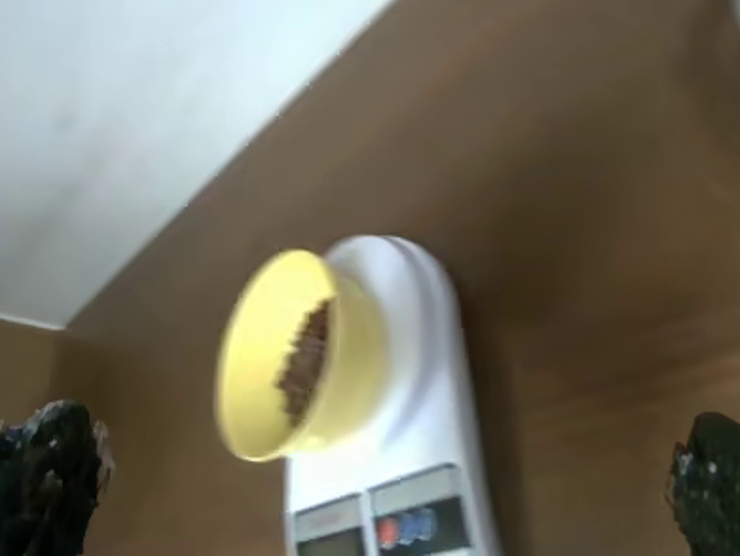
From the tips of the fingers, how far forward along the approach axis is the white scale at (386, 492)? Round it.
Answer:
The white scale: 0.17 meters.
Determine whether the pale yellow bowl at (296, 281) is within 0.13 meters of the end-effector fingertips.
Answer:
No
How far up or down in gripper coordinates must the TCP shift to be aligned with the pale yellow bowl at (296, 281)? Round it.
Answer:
The up/down move of the end effector in its own frame that lines it up with the pale yellow bowl at (296, 281) is 0.13 meters down.
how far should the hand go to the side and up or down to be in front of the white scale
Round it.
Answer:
Move 0.01 meters to the left and 0.20 meters down.
